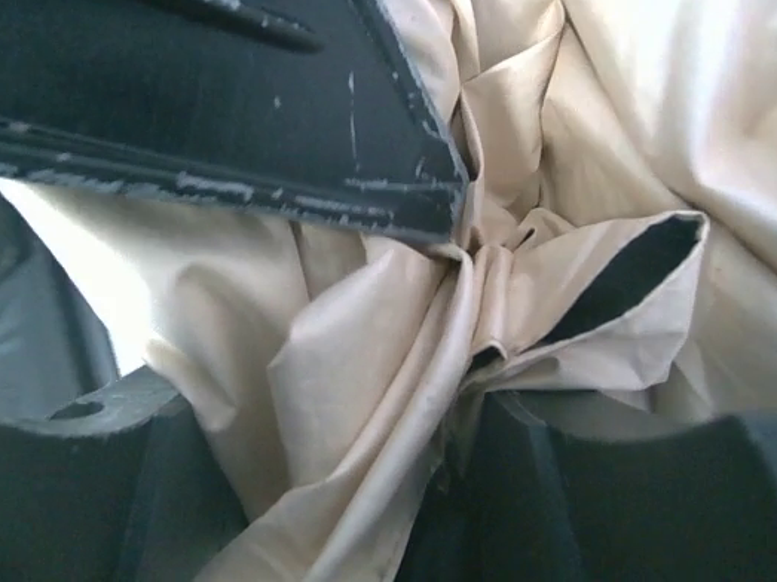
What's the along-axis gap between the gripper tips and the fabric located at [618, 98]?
0.8 centimetres
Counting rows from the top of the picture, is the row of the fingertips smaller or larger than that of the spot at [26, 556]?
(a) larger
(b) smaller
b
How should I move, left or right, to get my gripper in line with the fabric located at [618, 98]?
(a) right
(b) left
a
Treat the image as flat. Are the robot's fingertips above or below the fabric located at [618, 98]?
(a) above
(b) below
b
